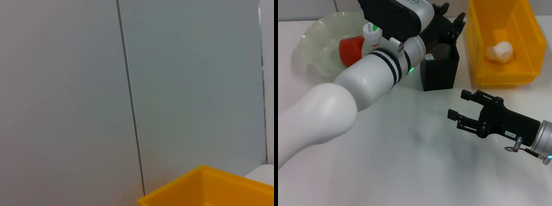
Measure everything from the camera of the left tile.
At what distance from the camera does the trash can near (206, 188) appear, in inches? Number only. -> 16.4
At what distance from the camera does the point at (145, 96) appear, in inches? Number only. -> 16.5
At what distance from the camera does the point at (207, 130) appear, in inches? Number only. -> 20.7
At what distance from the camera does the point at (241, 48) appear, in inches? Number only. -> 23.1
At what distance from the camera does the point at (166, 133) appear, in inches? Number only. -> 17.8
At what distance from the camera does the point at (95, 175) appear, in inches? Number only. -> 14.6
